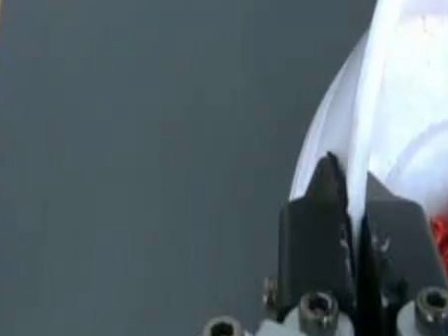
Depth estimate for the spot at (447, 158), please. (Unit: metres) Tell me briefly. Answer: Maybe 0.202 m.
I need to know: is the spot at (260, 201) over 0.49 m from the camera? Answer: Nope.
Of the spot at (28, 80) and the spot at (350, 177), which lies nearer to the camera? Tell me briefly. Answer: The spot at (350, 177) is the nearer one.
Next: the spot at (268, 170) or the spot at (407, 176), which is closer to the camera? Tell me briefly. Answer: The spot at (407, 176) is closer.
